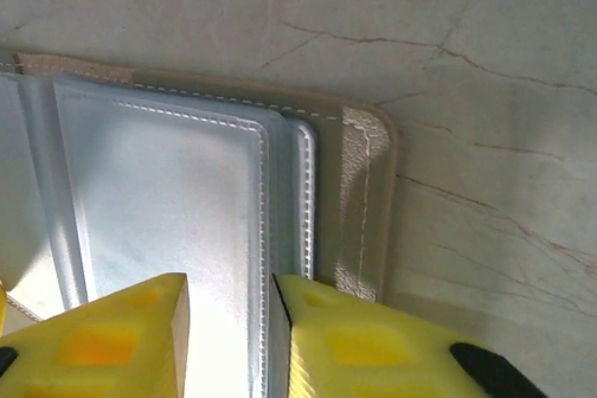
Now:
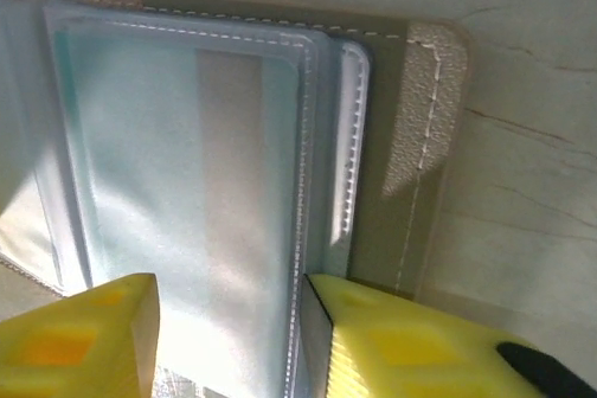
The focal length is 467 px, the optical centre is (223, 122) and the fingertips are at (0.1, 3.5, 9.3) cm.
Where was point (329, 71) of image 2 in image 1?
[285, 145]
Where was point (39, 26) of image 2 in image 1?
[50, 99]
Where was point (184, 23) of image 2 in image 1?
[167, 99]
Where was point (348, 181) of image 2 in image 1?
[306, 240]
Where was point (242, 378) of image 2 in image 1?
out of view
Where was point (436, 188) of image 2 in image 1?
[378, 247]
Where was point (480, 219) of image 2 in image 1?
[425, 274]
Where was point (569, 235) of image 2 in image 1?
[504, 291]
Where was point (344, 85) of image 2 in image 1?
[295, 157]
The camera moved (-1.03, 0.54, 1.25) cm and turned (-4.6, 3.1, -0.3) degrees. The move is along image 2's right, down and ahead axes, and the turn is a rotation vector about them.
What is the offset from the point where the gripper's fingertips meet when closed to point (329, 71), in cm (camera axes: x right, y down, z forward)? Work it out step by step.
In image 1: (285, 145)
Lens distortion: small
With the camera's turn undone = (285, 145) rotated by (4.6, -3.1, 0.3) degrees = (259, 108)
Shift in x = 259 - 329 = -70 px
Pixels from centre = 259 - 223 = 36 px
Depth = (focal length * move right - pixels from centre * move ahead) / shift = (467 * (-1.03) - 36 * 1.25) / (-70) = (-481.01 - 45) / (-70) = -526.01 / (-70) = 7.5 cm
Right of the camera = (x - centre x) * depth / focal length = (329 - 223) * 7.5 / 467 = 1.7 cm
Down from the camera = (y - centre y) * depth / focal length = (71 - 122) * 7.5 / 467 = -0.8 cm
Offset = (right, down, depth) - fingertips = (1.7, -0.8, 7.5) - (0.1, 3.5, 9.3) = (1.6, -4.3, -1.8) cm
Would the fingertips close on that exact spot? no
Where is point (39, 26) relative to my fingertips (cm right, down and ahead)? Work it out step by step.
In image 1: (50, 99)
Lens distortion: small
With the camera's turn undone = (50, 99) rotated by (4.6, -3.1, 0.3) degrees = (19, 59)
Shift in y = 59 - 26 = 33 px
Pixels from centre = 59 - 122 = -63 px
Depth = (focal length * move down - pixels from centre * move ahead) / shift = (467 * 0.54 - (-63) * 1.25) / 33 = (252.18 - (-78.75)) / 33 = 330.93 / 33 = 10.0 cm
Right of the camera = (x - centre x) * depth / focal length = (39 - 223) * 10.0 / 467 = -3.9 cm
Down from the camera = (y - centre y) * depth / focal length = (26 - 122) * 10.0 / 467 = -2.1 cm
Offset = (right, down, depth) - fingertips = (-3.9, -2.1, 10.0) - (0.1, 3.5, 9.3) = (-4.0, -5.6, 0.7) cm
Would the fingertips close on that exact spot? no
